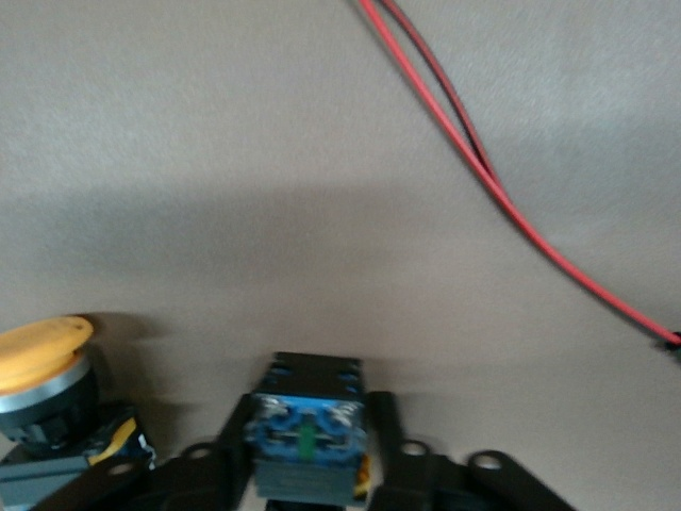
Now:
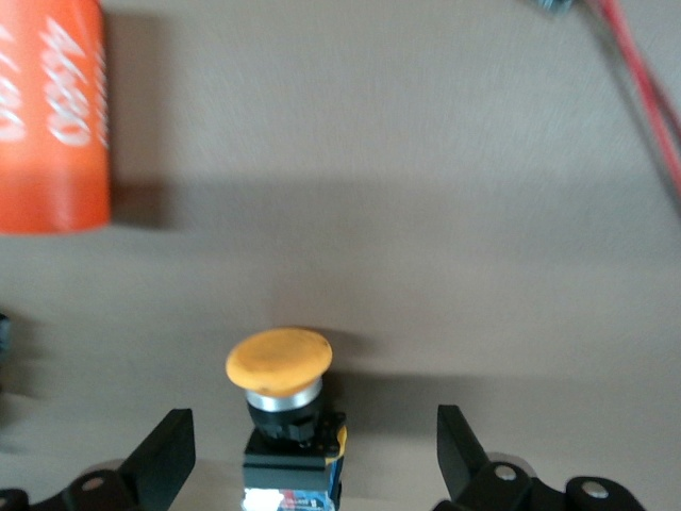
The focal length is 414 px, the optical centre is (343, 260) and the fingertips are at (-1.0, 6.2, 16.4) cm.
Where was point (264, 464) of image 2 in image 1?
[19, 476]
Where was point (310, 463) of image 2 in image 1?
[69, 466]
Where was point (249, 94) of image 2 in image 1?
out of view
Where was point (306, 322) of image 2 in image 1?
[74, 309]
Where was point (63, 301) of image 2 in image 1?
out of view
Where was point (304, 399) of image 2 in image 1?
[47, 392]
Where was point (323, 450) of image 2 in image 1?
[85, 448]
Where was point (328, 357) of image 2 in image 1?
[72, 339]
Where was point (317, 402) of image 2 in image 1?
[73, 394]
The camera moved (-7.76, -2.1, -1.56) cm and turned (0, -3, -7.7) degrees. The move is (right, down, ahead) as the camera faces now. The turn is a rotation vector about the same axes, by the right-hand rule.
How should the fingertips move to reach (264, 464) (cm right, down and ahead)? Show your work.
Same point in image 1: (19, 476)
Lens distortion: small
Corrected for the turn = (19, 476) rotated by (0, 3, 7.7) degrees = (28, 425)
Disparity in x = 28 - 264 = -236 px
Pixels from centre = 28 - 343 = -315 px
Depth = (focal length * move right - pixels from centre * move ahead) / disparity = (414 * (-7.76) - (-315) * (-1.56)) / (-236) = (-3212.64 - 491.4) / (-236) = -3704.04 / (-236) = 15.7 cm
Right of the camera = (x - centre x) * depth / focal length = (264 - 343) * 15.7 / 414 = -3.0 cm
Down from the camera = (y - centre y) * depth / focal length = (464 - 260) * 15.7 / 414 = 7.7 cm
From the fingertips = (right, down, depth) - fingertips = (-3.0, 7.7, 15.7) - (-1.0, 6.2, 16.4) = (-2.0, 1.5, -0.7) cm
Would closing now pinch that exact spot? maybe
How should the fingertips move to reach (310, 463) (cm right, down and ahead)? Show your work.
Same point in image 1: (69, 466)
Lens distortion: small
Corrected for the turn = (69, 466) rotated by (0, 3, 7.7) degrees = (75, 423)
Disparity in x = 75 - 310 = -235 px
Pixels from centre = 75 - 343 = -268 px
Depth = (focal length * move right - pixels from centre * move ahead) / disparity = (414 * (-7.76) - (-268) * (-1.56)) / (-235) = (-3212.64 - 418.08) / (-235) = -3630.72 / (-235) = 15.4 cm
Right of the camera = (x - centre x) * depth / focal length = (310 - 343) * 15.4 / 414 = -1.2 cm
Down from the camera = (y - centre y) * depth / focal length = (463 - 260) * 15.4 / 414 = 7.6 cm
From the fingertips = (right, down, depth) - fingertips = (-1.2, 7.6, 15.4) - (-1.0, 6.2, 16.4) = (-0.2, 1.4, -1.0) cm
Would closing now pinch that exact spot? maybe
